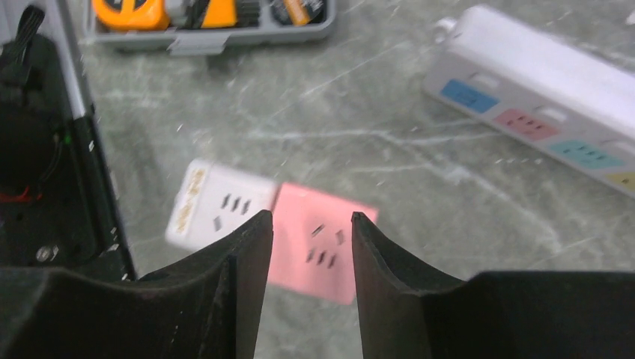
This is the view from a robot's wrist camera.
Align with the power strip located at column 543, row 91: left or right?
Right!
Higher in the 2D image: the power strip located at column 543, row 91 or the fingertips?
In the 2D image, the power strip located at column 543, row 91 appears higher than the fingertips.
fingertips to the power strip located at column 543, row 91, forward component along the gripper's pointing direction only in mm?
66 mm ahead.
